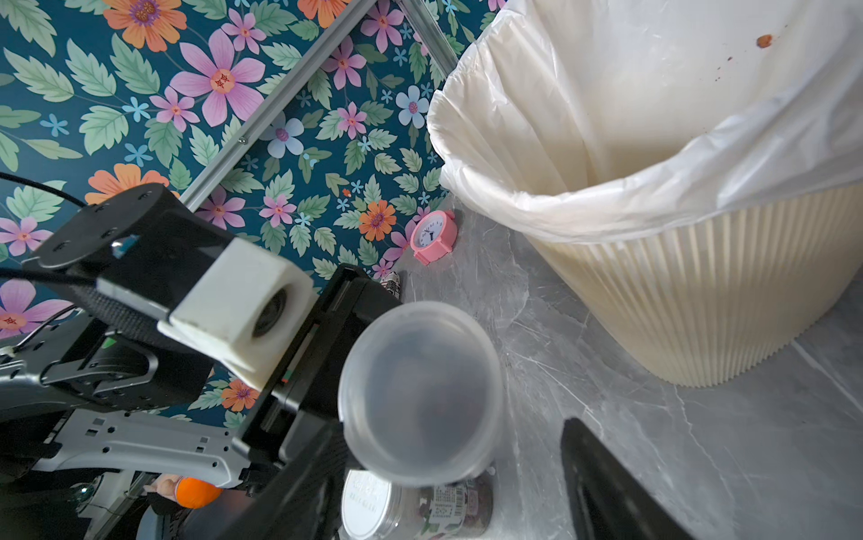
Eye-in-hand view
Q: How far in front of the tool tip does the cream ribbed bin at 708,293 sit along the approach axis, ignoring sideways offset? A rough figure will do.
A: 8 centimetres from the fingertips.
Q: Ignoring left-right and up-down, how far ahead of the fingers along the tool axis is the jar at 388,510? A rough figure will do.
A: The jar at 388,510: 7 centimetres.
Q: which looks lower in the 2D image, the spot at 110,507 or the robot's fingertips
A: The spot at 110,507 is lower in the 2D image.
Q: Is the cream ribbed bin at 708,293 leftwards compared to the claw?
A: no
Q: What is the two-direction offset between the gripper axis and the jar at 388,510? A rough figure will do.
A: Move 5 centimetres to the left and 19 centimetres down.
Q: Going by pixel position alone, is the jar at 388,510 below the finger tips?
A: Yes.
